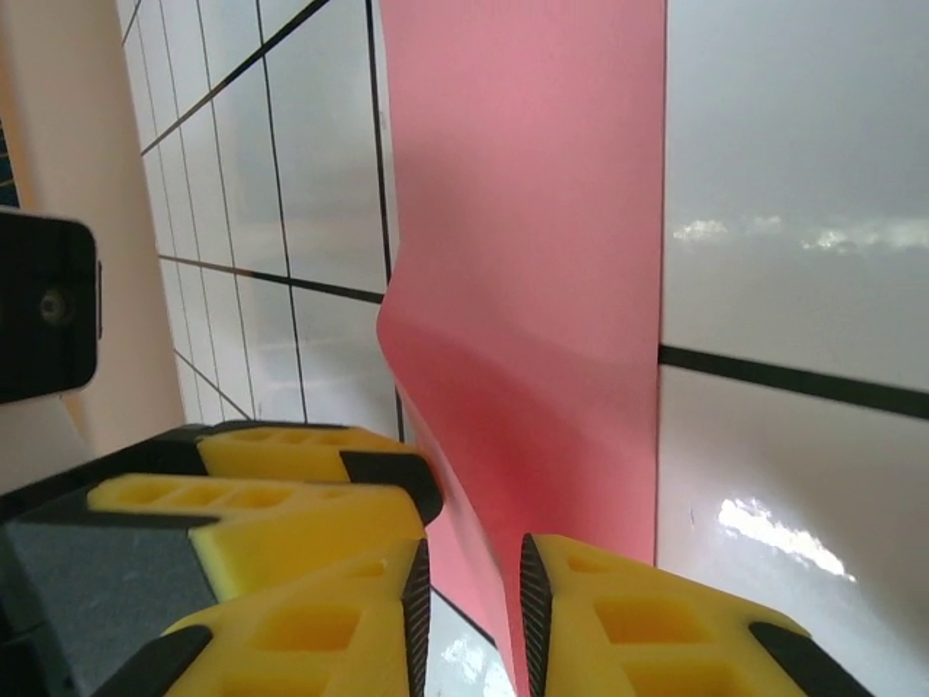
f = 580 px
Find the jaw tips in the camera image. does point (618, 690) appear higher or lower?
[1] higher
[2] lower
2
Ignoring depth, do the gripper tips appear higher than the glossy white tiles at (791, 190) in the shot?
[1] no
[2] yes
1
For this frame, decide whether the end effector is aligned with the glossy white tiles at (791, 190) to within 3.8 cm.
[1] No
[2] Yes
1
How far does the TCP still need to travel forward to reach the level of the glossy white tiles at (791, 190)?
1.7 cm
